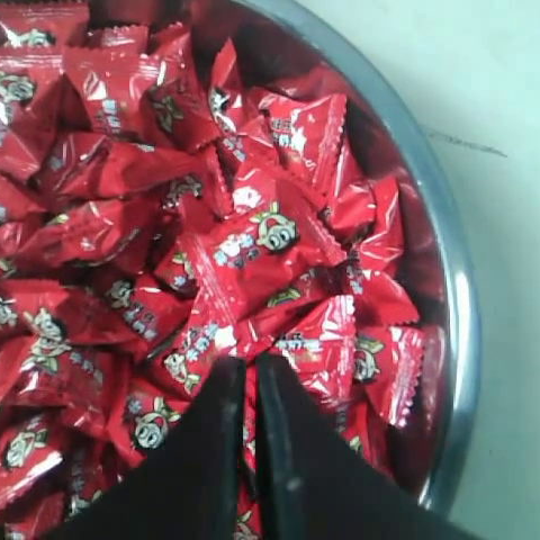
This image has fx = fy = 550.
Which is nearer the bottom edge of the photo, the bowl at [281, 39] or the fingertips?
the fingertips
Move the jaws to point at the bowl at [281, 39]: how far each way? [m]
0.010 meters right, 0.071 meters up
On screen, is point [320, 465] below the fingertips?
yes
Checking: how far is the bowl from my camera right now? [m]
roughly 0.169 meters
